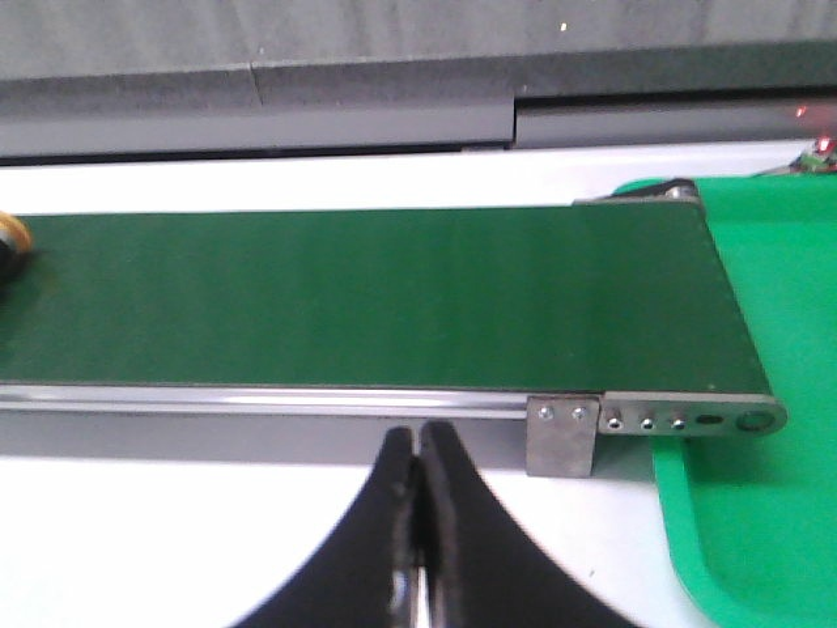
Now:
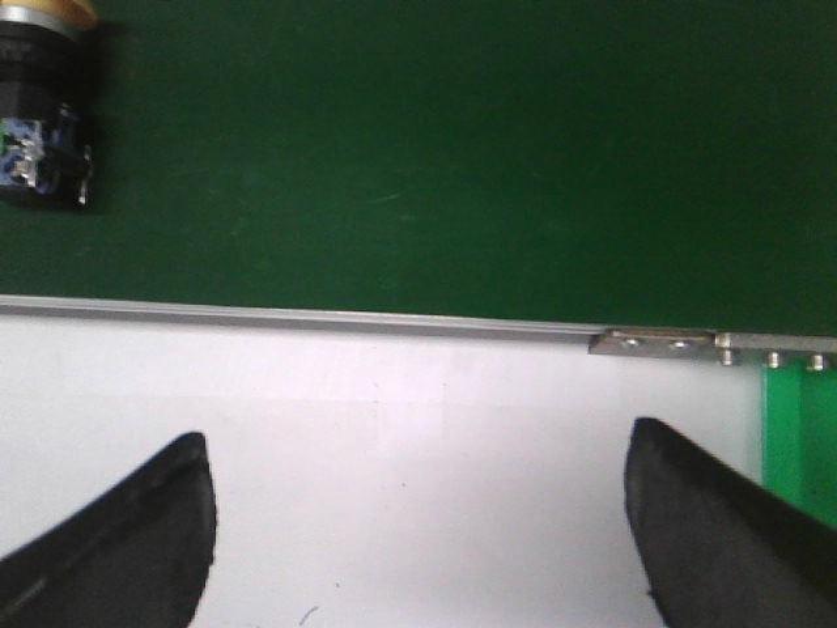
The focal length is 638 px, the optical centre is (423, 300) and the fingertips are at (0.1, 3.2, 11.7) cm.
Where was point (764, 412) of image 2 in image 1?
[661, 507]
